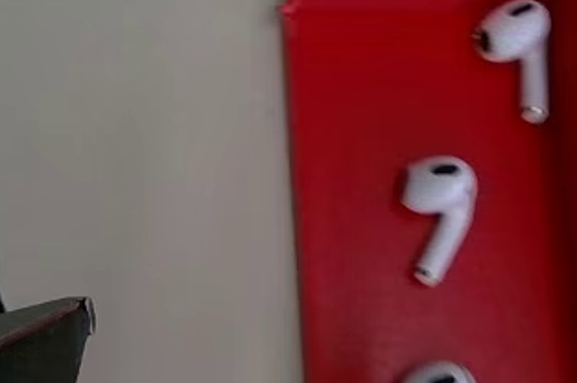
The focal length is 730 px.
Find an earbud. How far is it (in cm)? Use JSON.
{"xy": [515, 32], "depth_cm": 24.1}
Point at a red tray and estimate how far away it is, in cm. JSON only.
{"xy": [548, 223], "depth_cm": 24.2}
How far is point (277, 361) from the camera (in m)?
0.221
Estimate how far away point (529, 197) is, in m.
0.243
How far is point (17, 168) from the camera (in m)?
0.225
